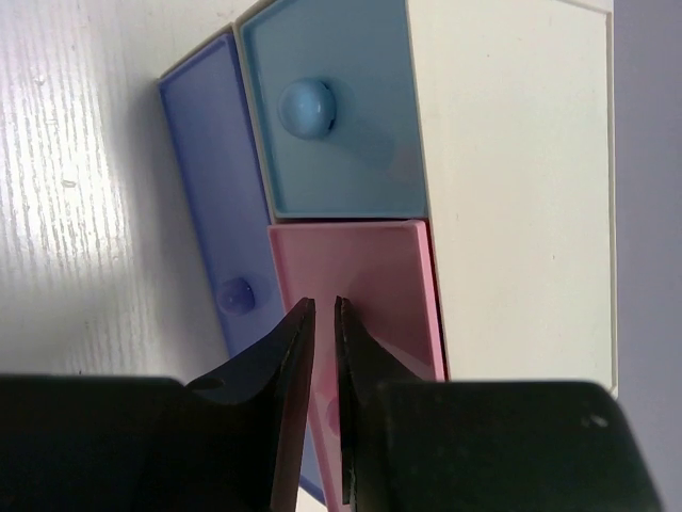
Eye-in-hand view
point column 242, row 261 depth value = 20.4 centimeters
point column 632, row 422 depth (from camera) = 37.8 centimeters
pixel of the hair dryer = not visible
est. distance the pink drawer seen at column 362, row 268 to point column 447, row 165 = 4.2 centimeters
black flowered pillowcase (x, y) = no black flowered pillowcase visible
